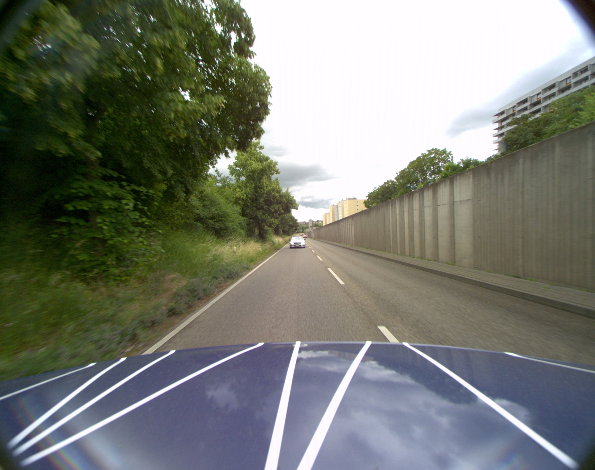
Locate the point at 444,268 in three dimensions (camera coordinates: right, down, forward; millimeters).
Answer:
(5702, 1227, 8159)

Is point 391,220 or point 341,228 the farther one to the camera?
point 341,228

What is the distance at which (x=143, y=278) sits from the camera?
5206mm

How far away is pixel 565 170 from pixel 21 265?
10723 millimetres

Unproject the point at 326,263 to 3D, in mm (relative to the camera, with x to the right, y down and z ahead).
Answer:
(1562, 1483, 11769)

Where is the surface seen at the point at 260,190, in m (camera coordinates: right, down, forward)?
(-4.08, -5.11, 22.58)

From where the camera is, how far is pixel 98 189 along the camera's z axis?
4.57 m

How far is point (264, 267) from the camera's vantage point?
11.2 meters

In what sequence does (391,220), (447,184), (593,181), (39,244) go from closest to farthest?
1. (593,181)
2. (39,244)
3. (447,184)
4. (391,220)

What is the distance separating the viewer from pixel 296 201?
2203 cm

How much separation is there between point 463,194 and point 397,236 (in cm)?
523

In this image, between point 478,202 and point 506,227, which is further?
point 478,202

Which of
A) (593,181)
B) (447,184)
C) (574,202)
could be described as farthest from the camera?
(447,184)

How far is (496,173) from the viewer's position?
5.92 meters

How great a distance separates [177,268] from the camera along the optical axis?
6.40m

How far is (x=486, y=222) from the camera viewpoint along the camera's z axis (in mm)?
6319

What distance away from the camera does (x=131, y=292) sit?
4.79 m

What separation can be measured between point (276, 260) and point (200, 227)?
17.4 feet

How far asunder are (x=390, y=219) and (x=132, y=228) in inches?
495

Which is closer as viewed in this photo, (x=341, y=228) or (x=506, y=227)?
(x=506, y=227)

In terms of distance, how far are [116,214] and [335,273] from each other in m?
7.32

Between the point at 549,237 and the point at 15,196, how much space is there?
13.2 metres

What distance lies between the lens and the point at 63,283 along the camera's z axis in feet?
13.2
